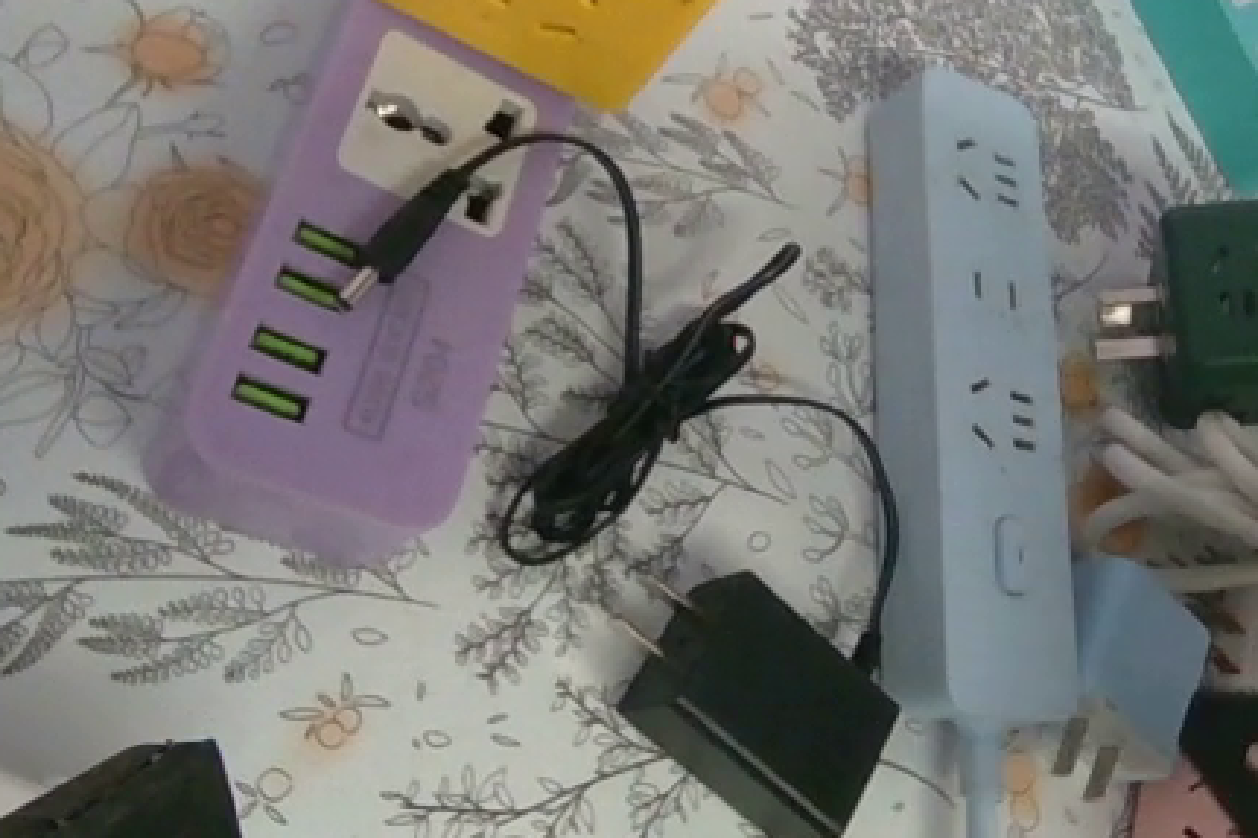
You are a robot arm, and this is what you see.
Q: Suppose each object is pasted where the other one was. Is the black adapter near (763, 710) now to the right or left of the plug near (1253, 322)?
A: Right.
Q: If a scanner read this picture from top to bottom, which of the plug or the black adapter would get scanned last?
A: The black adapter.
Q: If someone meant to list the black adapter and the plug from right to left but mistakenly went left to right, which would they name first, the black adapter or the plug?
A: The black adapter.
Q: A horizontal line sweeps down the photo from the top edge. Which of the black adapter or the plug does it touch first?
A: The plug.
